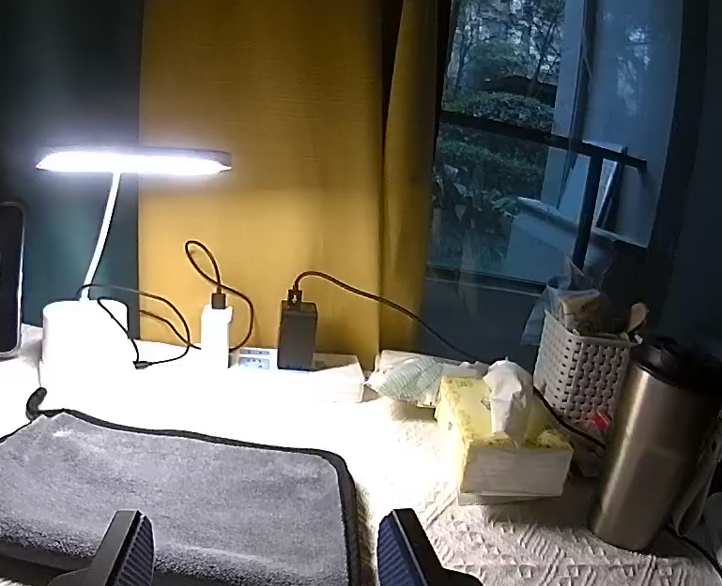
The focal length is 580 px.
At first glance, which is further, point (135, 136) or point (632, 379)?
point (135, 136)

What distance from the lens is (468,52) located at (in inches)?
97.10

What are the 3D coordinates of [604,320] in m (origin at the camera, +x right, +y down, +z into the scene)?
(0.266, 0.022, 0.592)

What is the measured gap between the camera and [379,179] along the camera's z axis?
585 millimetres

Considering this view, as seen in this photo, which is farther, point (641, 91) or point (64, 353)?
point (641, 91)

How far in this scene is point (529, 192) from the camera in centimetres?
277.7

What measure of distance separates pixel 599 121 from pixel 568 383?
2.247m

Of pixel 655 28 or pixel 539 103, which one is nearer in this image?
pixel 655 28

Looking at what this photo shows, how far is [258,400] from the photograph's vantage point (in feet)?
1.902

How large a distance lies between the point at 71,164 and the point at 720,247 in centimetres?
213.7

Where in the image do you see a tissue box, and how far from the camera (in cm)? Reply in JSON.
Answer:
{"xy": [508, 443], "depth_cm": 42.7}

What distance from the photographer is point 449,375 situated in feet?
1.752

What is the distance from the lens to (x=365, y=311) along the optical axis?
2.125 feet

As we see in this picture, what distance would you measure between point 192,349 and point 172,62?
325 mm

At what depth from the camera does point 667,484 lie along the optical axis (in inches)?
15.38

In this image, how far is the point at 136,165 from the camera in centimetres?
43.1

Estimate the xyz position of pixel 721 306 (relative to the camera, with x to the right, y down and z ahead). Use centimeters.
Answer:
(134.2, 0.0, 184.4)

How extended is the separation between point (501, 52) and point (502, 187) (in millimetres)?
707
